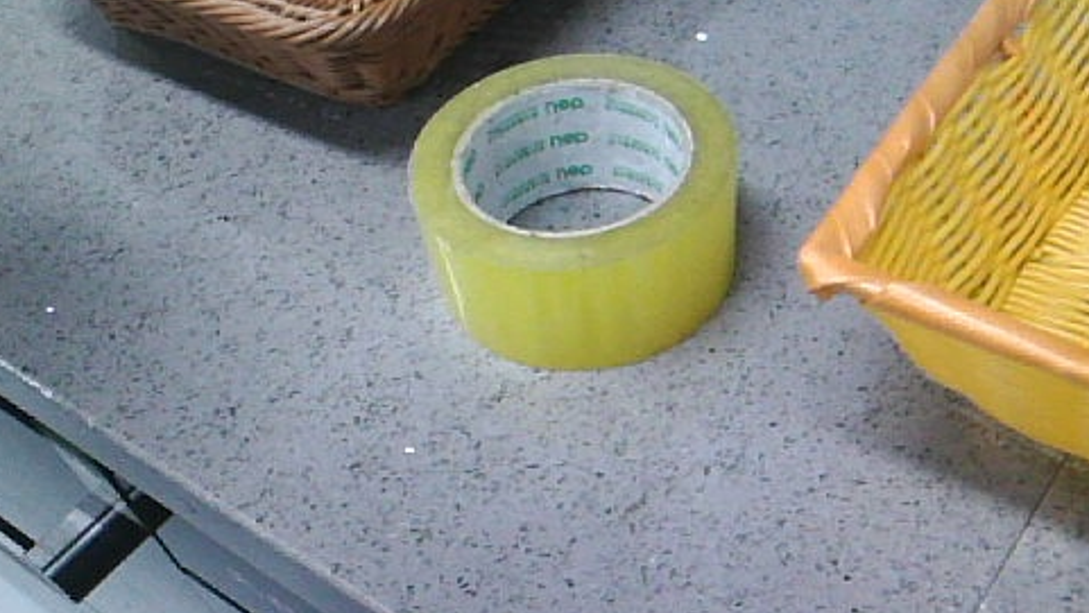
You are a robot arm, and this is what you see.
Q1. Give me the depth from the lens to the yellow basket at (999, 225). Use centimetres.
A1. 35.9 centimetres.

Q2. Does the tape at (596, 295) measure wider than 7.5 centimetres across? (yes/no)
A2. Yes.

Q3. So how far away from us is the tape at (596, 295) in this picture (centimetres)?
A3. 35.6 centimetres.

